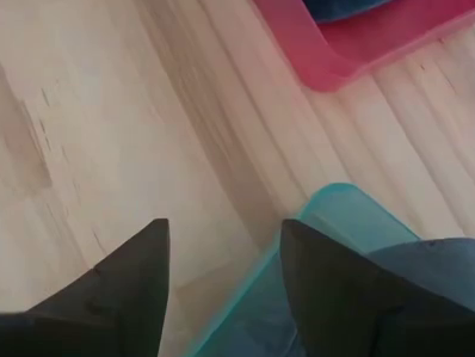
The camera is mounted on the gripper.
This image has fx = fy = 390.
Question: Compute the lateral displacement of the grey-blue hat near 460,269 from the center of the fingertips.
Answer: right by 4.2 inches

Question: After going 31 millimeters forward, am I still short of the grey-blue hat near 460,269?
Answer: yes

